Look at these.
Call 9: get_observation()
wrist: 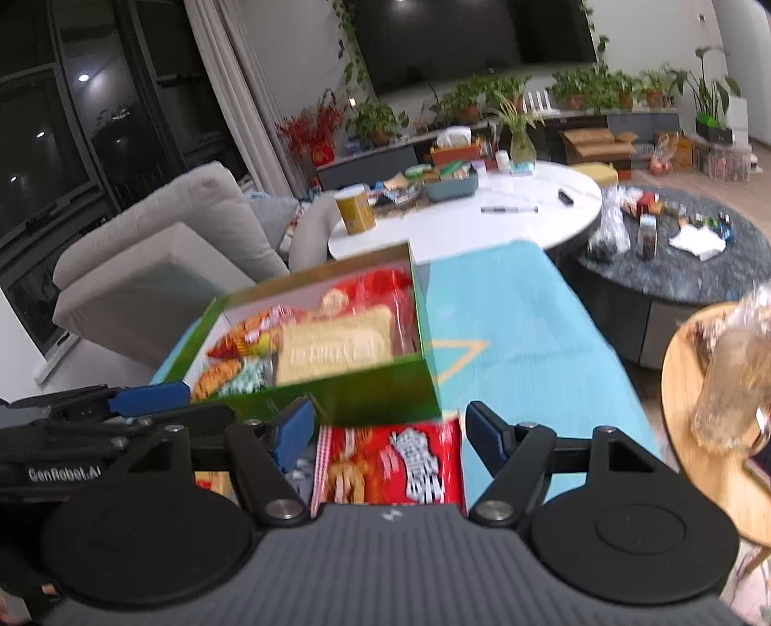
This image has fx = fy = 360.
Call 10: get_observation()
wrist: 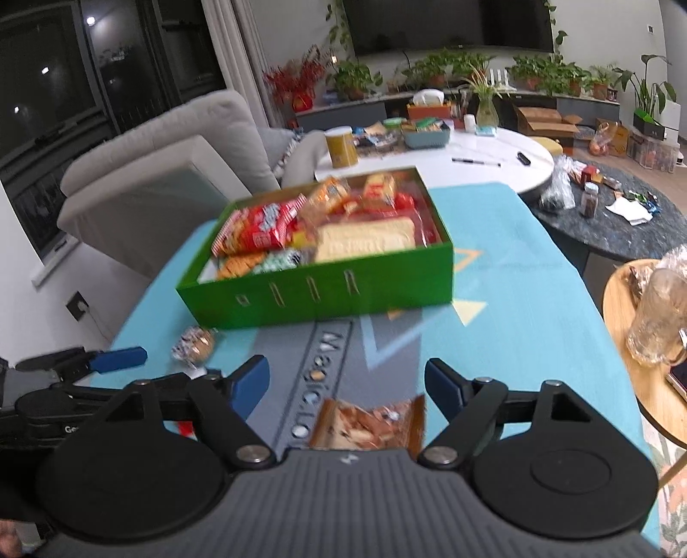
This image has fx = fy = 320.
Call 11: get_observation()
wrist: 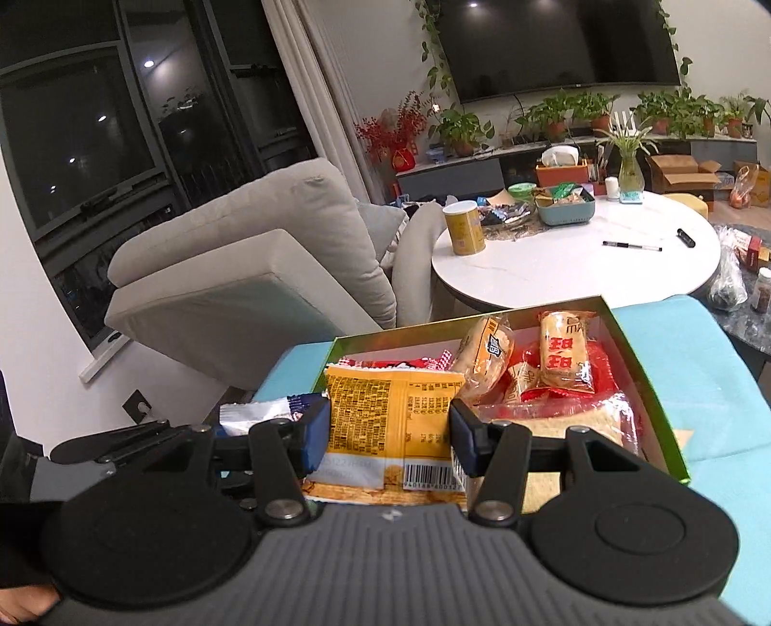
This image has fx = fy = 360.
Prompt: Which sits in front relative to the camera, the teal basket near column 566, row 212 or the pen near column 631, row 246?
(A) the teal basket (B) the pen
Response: B

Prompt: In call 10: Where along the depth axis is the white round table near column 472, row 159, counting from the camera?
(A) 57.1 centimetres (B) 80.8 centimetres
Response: B

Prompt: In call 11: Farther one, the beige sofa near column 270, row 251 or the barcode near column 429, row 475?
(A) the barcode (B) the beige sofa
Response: B

